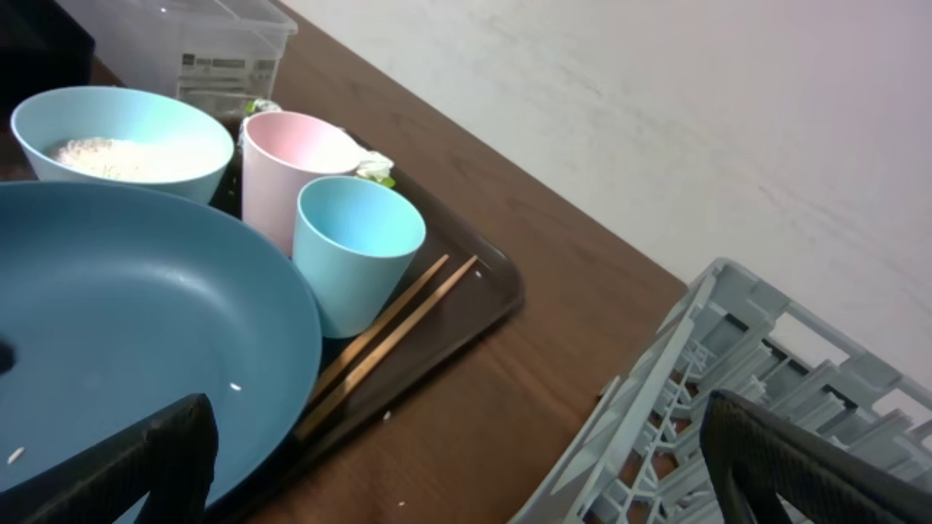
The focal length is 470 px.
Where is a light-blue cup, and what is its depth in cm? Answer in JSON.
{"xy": [360, 230], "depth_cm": 31.4}
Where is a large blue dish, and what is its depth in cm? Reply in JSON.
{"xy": [160, 310], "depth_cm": 26.5}
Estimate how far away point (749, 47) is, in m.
0.488
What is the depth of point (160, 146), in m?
0.357
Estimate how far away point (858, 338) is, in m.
0.511
